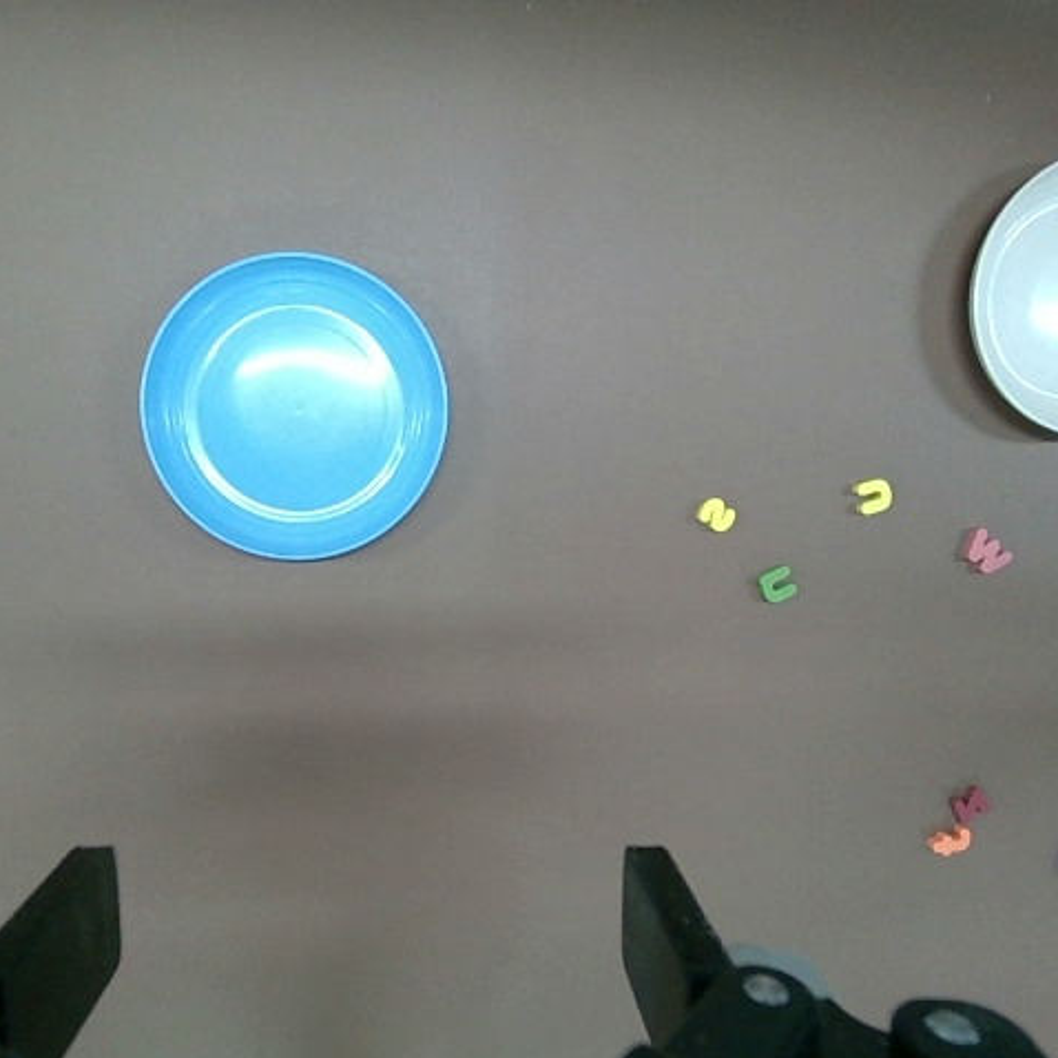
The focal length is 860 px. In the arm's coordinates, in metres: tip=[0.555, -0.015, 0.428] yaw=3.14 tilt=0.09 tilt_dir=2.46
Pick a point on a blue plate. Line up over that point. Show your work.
Blue plate: at (293, 403)
Spot straight below the gripper: (368, 541)
Error right in the image ≈ -0.047 m
Error up in the image ≈ 0.095 m
Image right, in the arm's axes = (cos(yaw), sin(yaw)) = (cos(3.14), sin(3.14)) = (-1.000, 0.002)
Image up, in the arm's axes = (-sin(yaw), cos(yaw)) = (-0.002, -1.000)
Move = error right · image right + error up · image up = -0.047 · (-1.000, 0.002) + 0.095 · (-0.002, -1.000) = (0.047, -0.095) m
Target = tip + move = (0.555, -0.015) + (0.047, -0.095) = (0.602, -0.110) m
Length of the move = √(0.047² + (-0.095)²) = 0.106 m
Lined up to begin with (within 0.02 m)? 0.106 ≥ 0.02, so no
